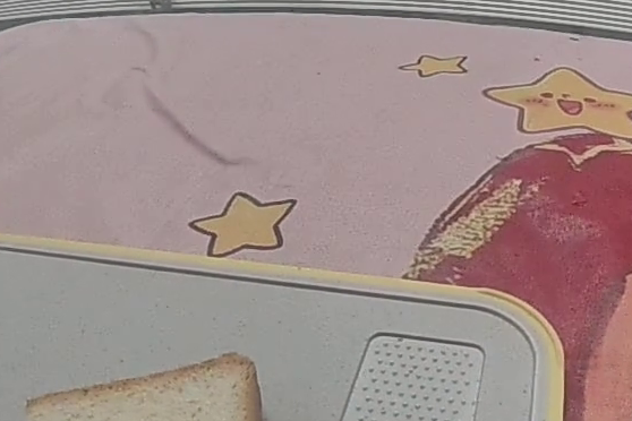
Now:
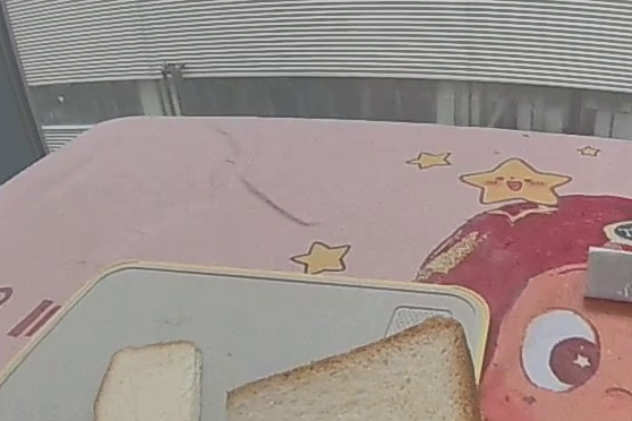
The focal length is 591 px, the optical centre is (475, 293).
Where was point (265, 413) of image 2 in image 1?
moved
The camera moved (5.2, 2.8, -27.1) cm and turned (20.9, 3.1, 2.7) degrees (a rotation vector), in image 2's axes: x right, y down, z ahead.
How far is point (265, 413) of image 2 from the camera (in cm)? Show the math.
Same point in image 1: it moved, so can't triangulate
Estimated depth ≈ 12.5 cm
